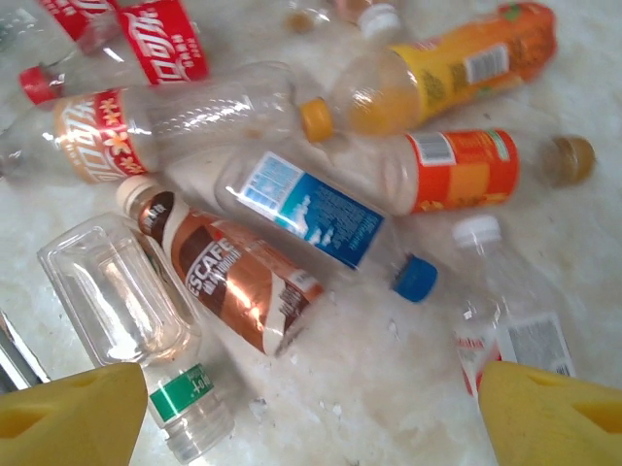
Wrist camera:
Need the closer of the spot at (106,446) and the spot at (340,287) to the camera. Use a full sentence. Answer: In this photo, of the spot at (106,446) and the spot at (340,287), the one closer to the camera is the spot at (106,446).
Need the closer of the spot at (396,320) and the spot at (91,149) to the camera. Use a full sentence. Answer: In this photo, of the spot at (396,320) and the spot at (91,149), the one closer to the camera is the spot at (91,149).
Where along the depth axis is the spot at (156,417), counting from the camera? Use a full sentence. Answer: In this image, the depth of the spot at (156,417) is roughly 0.231 m.
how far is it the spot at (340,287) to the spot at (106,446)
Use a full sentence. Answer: A straight line from the spot at (340,287) to the spot at (106,446) would be 0.226 m long.
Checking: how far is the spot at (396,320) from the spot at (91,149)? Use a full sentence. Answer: The spot at (396,320) and the spot at (91,149) sit about 0.246 m from each other.
